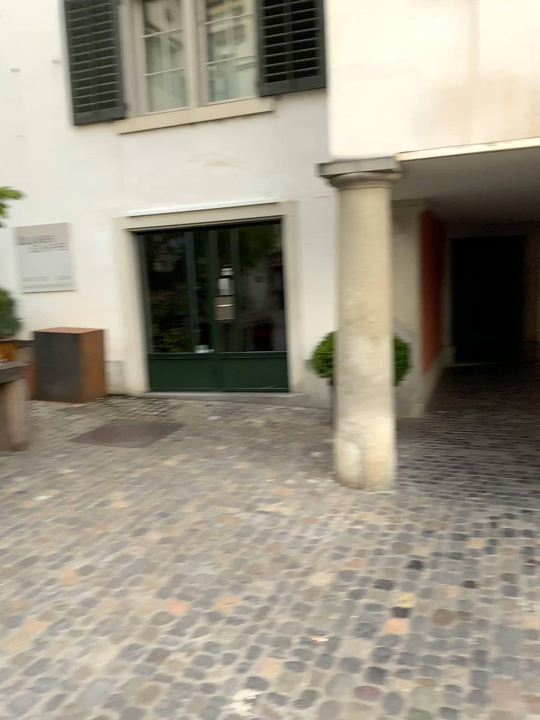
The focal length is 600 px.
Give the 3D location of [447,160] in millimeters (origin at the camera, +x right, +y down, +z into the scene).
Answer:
(1108, -1243, 3777)

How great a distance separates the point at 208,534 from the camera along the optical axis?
11.3 feet

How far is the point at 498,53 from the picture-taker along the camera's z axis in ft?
11.7

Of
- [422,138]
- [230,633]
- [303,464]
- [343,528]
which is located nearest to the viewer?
[230,633]

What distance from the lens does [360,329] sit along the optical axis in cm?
409

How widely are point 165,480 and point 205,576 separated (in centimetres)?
140

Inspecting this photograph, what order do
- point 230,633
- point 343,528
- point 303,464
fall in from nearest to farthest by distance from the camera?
point 230,633, point 343,528, point 303,464

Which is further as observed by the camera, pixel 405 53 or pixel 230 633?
pixel 405 53

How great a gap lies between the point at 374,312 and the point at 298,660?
2368mm

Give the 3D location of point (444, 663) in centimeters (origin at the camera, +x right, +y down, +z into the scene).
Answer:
(67, 118, 232)

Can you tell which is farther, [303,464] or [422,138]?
[303,464]

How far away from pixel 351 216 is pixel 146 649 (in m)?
2.82

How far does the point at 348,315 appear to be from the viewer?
4.09 meters

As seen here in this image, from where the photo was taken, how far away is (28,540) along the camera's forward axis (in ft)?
11.2

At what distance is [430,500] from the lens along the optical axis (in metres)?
3.93

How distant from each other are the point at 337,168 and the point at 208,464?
238 cm

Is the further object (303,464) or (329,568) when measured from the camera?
(303,464)

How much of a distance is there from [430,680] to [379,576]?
77cm

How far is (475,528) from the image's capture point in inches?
138

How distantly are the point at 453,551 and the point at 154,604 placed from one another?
159 cm

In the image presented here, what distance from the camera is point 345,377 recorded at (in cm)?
415

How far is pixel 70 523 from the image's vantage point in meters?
3.62

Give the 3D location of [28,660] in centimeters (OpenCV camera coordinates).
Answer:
(-96, 120, 237)
